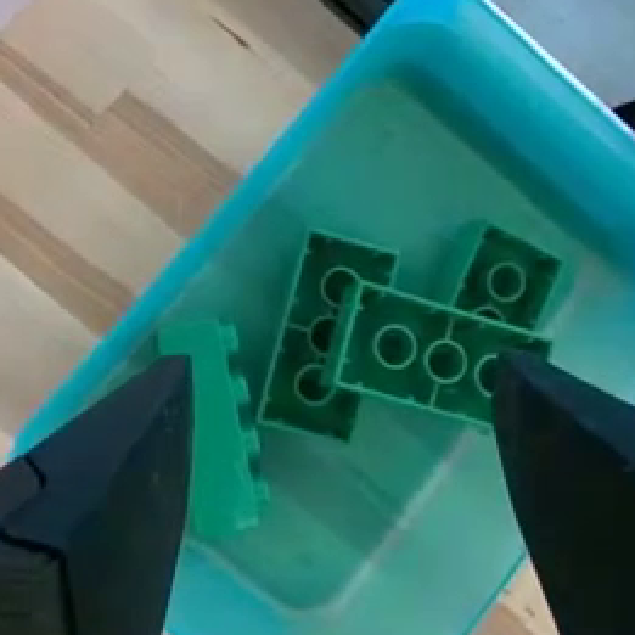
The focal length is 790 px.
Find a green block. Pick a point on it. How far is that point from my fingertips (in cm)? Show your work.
Where the fingertips would meet: at (355, 384), depth ≈ 10.9 cm
Green block: at (227, 495), depth ≈ 23.6 cm
Ahead = object depth - fingertip depth = 23.6 - 10.9 = 12.7 cm
Right of the fingertips ≈ -2.6 cm
Down from the fingertips ≈ 5.5 cm
Straight-line distance = √(ahead² + right² + down²) = √(12.7² + (-2.6)² + 5.5²) = 14.1 cm
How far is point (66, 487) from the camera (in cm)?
6.9
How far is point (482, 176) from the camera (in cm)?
28.4
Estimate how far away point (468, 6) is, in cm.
22.2
